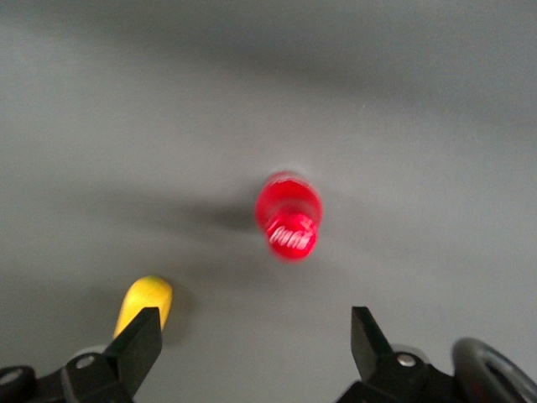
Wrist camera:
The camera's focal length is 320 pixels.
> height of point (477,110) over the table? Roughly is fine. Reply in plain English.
Its height is 0 millimetres.
